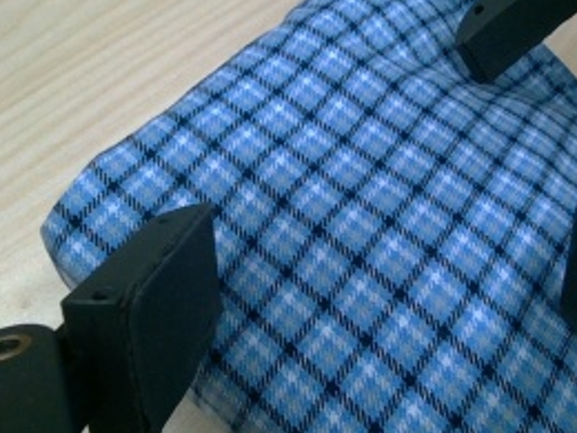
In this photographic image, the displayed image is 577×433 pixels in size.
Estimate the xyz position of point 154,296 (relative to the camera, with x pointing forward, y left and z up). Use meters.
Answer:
(0.068, 0.018, -0.011)

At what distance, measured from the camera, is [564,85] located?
0.15 metres

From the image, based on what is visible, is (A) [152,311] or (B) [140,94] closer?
(A) [152,311]

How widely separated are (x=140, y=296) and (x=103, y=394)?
0.043 feet

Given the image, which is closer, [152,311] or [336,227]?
[152,311]

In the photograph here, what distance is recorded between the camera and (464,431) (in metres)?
0.09

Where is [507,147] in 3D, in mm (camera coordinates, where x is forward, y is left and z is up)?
(109, -52, 16)

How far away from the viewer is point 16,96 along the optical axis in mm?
180

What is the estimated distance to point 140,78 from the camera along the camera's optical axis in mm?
185

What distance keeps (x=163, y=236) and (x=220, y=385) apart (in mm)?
39

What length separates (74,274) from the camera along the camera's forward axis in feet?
0.37

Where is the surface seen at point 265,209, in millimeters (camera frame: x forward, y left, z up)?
(111, 5, 2)

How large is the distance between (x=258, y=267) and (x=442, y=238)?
0.133 ft

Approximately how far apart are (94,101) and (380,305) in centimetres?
13.4

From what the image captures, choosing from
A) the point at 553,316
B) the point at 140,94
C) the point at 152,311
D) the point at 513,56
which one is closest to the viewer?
the point at 152,311

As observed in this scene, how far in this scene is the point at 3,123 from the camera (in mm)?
175

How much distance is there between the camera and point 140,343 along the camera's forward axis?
0.06 m

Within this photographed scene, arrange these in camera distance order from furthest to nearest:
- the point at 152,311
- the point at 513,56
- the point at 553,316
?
the point at 513,56
the point at 553,316
the point at 152,311

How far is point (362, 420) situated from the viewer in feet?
0.30

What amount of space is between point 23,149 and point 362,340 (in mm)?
134

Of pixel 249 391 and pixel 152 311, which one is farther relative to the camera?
pixel 249 391

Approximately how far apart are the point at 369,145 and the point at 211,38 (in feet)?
0.36

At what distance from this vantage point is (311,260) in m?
0.10
